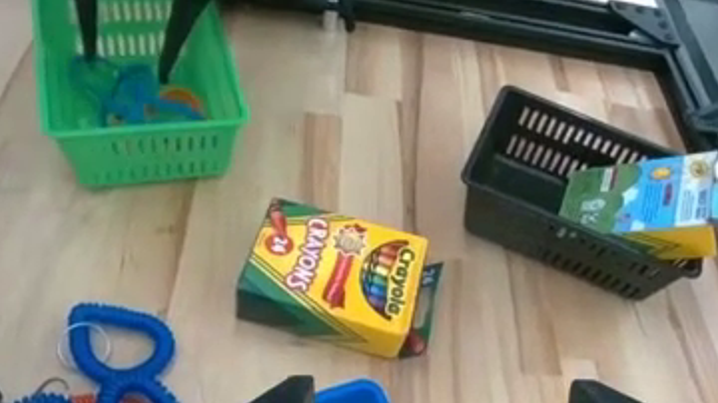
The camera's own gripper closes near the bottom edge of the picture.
The distance from the camera to the blue coil at (90, 314) is 339 millimeters.
The distance from the camera to the yellow Crayola crayon box at (340, 280) is 362 millimeters.
To reach the yellow Crayola crayon box at (340, 280), the hand has to go left.
Relative to the jaws, the side-to-side position of the blue coil at (90, 314) is 170 millimeters to the left.
